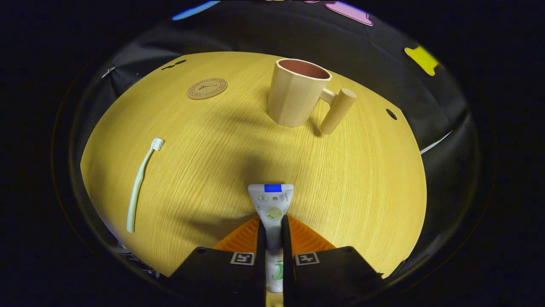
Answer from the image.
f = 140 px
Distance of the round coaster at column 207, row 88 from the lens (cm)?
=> I'd say 22.7 centimetres.
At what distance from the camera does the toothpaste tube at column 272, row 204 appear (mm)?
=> It's roughly 124 millimetres from the lens.
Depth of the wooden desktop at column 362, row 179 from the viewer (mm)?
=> Maybe 177 millimetres.
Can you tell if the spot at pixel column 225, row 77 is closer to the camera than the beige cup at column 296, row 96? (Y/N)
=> N
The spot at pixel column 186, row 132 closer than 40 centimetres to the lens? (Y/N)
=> Y
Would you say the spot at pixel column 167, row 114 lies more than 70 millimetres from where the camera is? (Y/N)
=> Y
